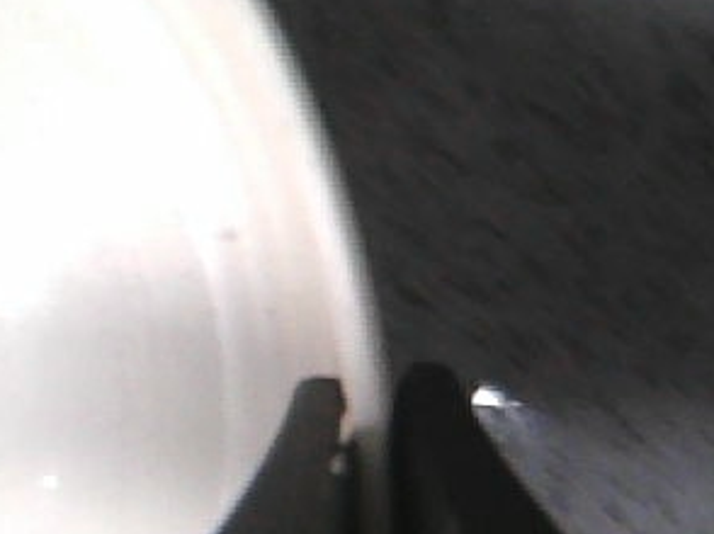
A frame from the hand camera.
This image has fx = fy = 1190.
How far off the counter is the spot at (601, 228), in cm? 0.0 cm
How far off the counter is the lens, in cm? 19.3 cm
